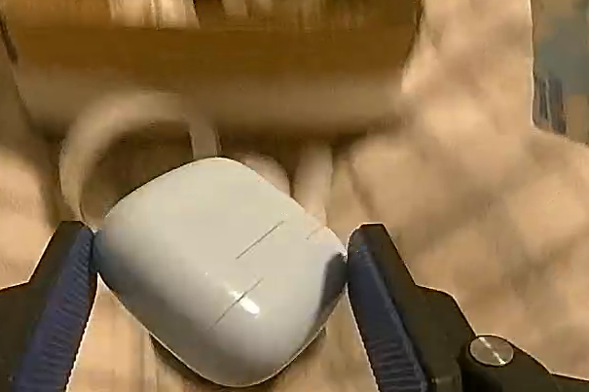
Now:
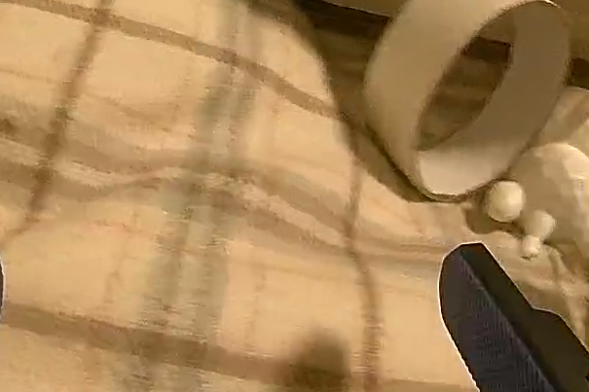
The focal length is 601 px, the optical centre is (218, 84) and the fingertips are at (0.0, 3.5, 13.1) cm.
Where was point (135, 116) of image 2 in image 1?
out of view
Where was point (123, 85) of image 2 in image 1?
out of view
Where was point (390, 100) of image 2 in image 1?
[68, 196]
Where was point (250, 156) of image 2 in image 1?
out of view
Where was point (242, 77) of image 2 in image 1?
out of view
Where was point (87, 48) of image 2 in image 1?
out of view
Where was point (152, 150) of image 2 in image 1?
out of view
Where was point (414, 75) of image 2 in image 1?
[74, 176]
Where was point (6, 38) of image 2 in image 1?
out of view
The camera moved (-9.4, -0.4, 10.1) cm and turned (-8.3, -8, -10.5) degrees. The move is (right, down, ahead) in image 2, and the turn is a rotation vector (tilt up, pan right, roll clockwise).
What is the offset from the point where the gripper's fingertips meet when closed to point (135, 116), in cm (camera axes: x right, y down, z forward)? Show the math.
In image 1: out of view, so can't triangulate
Depth by eye ≈ 17.1 cm
Right of the camera = (x − centre x) × depth ÷ focal length = (135 − 218) × 17.1 ÷ 601 = -2.4 cm
Down from the camera = (y − centre y) × depth ÷ focal length = (116 − 84) × 17.1 ÷ 601 = 0.9 cm
Offset = (right, down, depth) − fingertips = (-2.4, 0.9, 17.1) − (0.0, 3.5, 13.1) = (-2.4, -2.6, 4.0) cm
Would the fingertips close on that exact spot? no
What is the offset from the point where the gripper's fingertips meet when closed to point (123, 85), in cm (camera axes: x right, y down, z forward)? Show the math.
In image 1: out of view, so can't triangulate
Depth by eye ≈ 17.5 cm
Right of the camera = (x − centre x) × depth ÷ focal length = (123 − 218) × 17.5 ÷ 601 = -2.8 cm
Down from the camera = (y − centre y) × depth ÷ focal length = (85 − 84) × 17.5 ÷ 601 = 0.0 cm
Offset = (right, down, depth) − fingertips = (-2.8, 0.0, 17.5) − (0.0, 3.5, 13.1) = (-2.8, -3.5, 4.4) cm
Would the fingertips close on that exact spot? no
